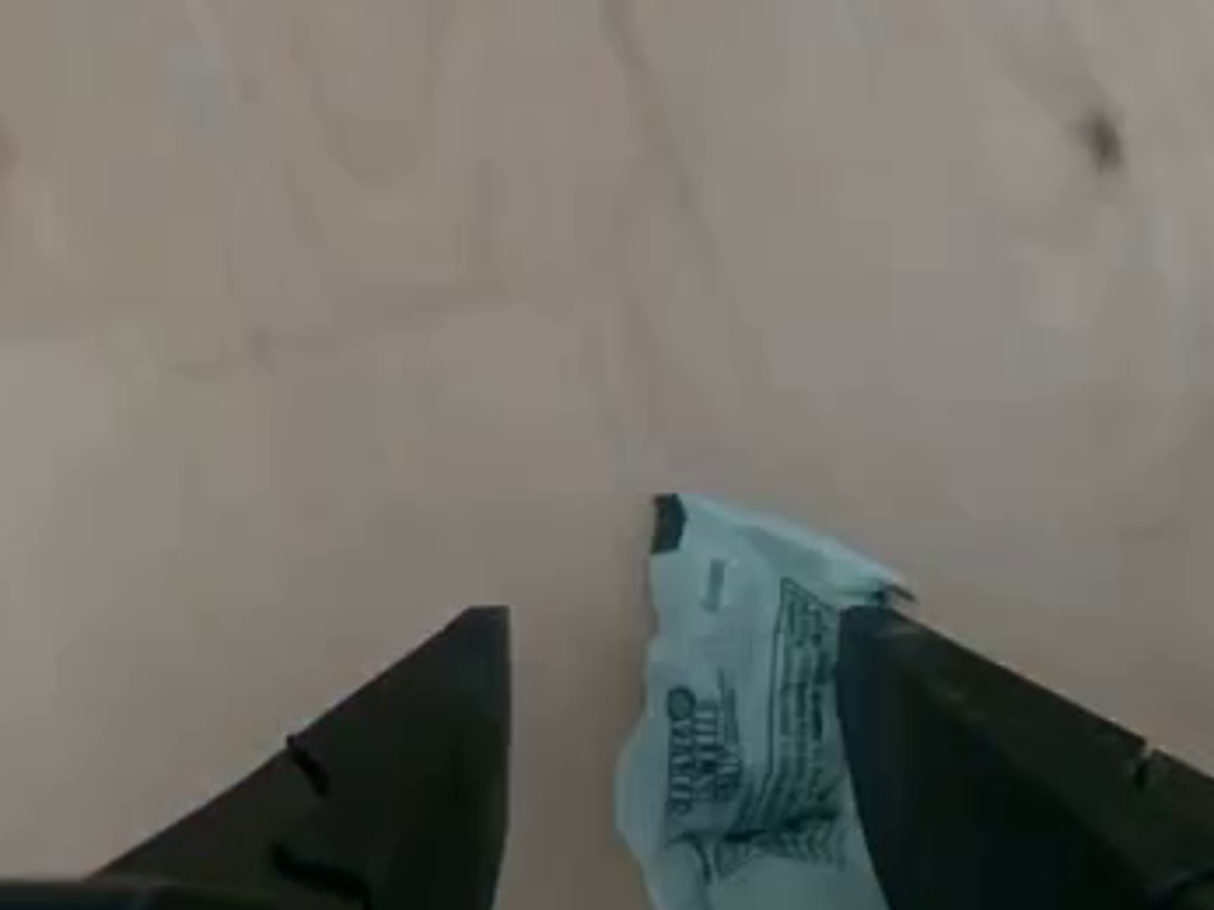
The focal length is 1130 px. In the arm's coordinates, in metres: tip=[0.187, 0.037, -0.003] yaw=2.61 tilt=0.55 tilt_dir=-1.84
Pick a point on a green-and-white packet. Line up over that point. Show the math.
Green-and-white packet: at (750, 750)
Going straight down, the gripper lands at: (674, 649)
Error right in the picture ~ 0.007 m
Error up in the picture ~ -0.011 m
Picture right, in the arm's axes = (cos(yaw), sin(yaw)) = (cos(2.61), sin(2.61)) = (-0.862, 0.507)
Picture up, in the arm's axes = (-sin(yaw), cos(yaw)) = (-0.507, -0.862)
Move = error right * picture right + error up * picture up = 0.007 * (-0.862, 0.507) + (-0.011) * (-0.507, -0.862) = (0.000, 0.013) m
New position = tip + move = (0.187, 0.037) + (0.000, 0.013) = (0.187, 0.050) m
Length of the move = sqrt(0.000**2 + 0.013**2) = 0.013 m
Already lined up (within 0.02 m)? 0.013 < 0.02, so yes
